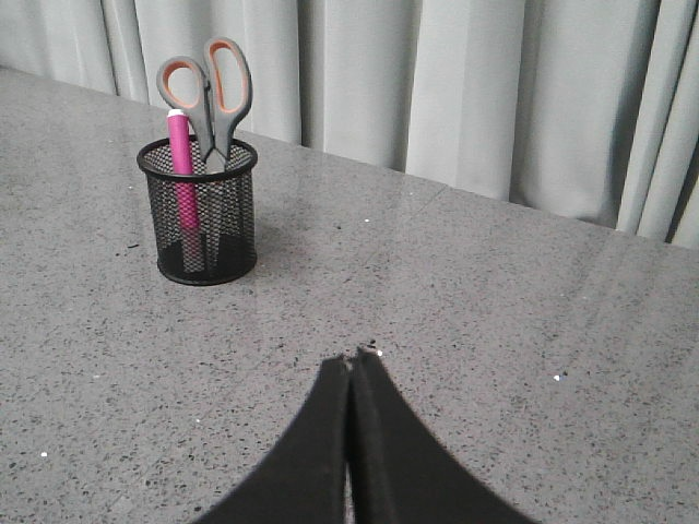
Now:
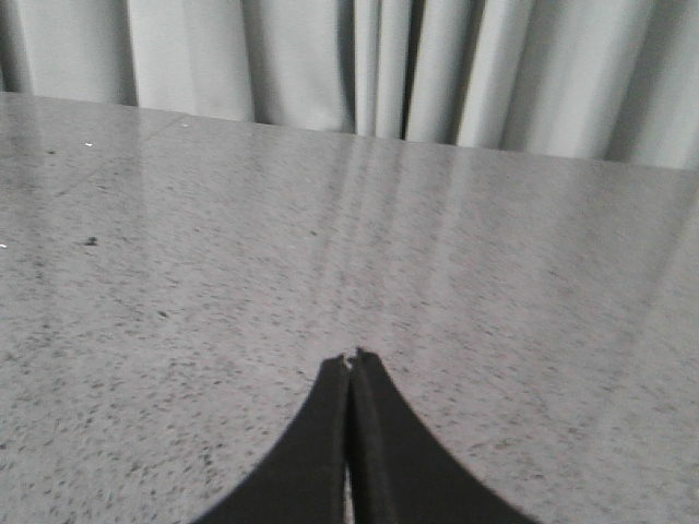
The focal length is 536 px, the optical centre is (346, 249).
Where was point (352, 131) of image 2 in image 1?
[610, 219]
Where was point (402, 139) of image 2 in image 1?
[667, 241]
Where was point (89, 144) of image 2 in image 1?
[365, 218]
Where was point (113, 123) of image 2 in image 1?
[384, 194]
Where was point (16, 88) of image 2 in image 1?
[310, 143]
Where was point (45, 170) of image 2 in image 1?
[333, 246]
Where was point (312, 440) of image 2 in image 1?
on the gripper
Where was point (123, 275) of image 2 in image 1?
hidden
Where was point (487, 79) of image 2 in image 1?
out of view
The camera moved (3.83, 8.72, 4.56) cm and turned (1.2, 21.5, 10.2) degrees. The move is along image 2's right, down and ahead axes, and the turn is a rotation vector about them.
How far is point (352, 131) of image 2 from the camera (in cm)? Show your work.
Match in image 1: (610, 219)
Lens distortion: small
Without the rotation = (610, 219) rotated by (-1.2, -21.5, -10.2) degrees = (384, 208)
Disparity in y = 208 - 131 = 77 px
Pixels from centre = 208 - 249 = -41 px
Depth = (focal length * move down - pixels from centre * move ahead) / disparity = (536 * 8.72 - (-41) * 4.56) / 77 = (4673.92 - (-186.96)) / 77 = 4860.88 / 77 = 63.1 cm
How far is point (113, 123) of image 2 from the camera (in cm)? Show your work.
Match in image 1: (384, 194)
Lens distortion: small
Without the rotation = (384, 194) rotated by (-1.2, -21.5, -10.2) degrees = (169, 215)
Disparity in y = 215 - 123 = 92 px
Pixels from centre = 215 - 249 = -34 px
Depth = (focal length * move down - pixels from centre * move ahead) / disparity = (536 * 8.72 - (-34) * 4.56) / 92 = (4673.92 - (-155.04)) / 92 = 4828.96 / 92 = 52.5 cm
